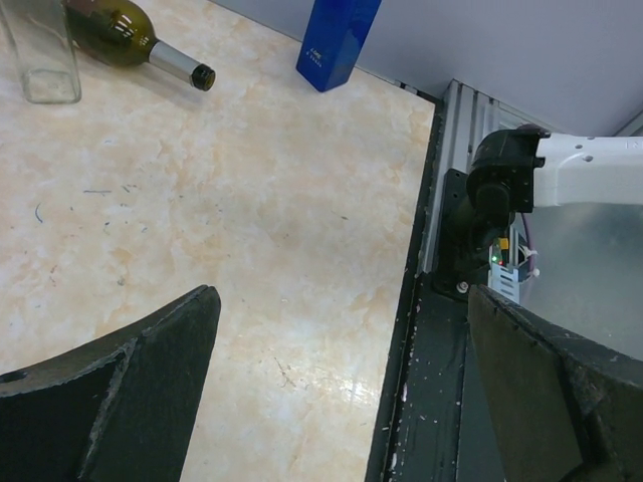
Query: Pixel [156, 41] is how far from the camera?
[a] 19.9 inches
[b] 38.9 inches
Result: [a] 19.9 inches
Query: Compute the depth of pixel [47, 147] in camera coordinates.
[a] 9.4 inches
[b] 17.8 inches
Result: [b] 17.8 inches
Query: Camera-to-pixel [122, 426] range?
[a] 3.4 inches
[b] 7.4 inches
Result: [a] 3.4 inches
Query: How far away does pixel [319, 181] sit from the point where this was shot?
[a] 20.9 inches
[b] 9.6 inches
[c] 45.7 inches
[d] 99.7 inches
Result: [a] 20.9 inches
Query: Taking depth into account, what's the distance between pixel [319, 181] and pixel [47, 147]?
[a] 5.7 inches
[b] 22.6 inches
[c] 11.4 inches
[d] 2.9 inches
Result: [c] 11.4 inches
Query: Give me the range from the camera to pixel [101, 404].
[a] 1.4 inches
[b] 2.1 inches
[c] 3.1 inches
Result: [c] 3.1 inches
